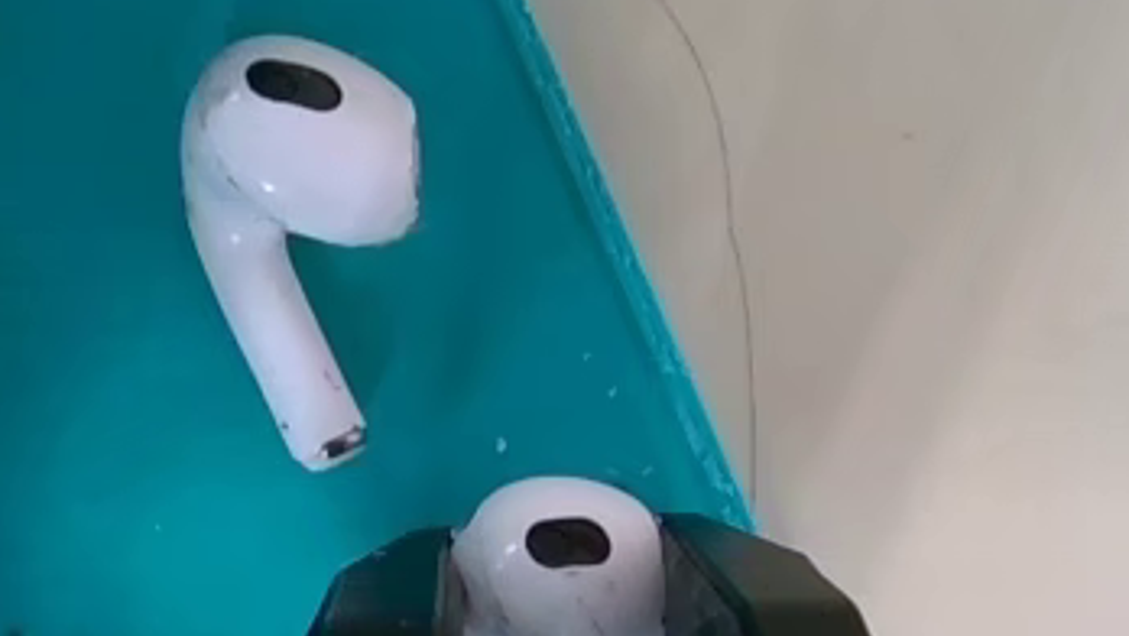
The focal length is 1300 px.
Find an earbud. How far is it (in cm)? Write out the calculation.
Pixel: (303, 150)
Edge pixels: (300, 40), (300, 459)
Span in the image = 459 − 40 = 419 px
True span ≈ 3.6 cm
Distance from the camera = focal length × true span / span in the image = 1300 × 3.6 / 419 = 11.2 cm
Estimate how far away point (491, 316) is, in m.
0.122
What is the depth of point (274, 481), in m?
0.125
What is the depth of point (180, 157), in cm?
11.9
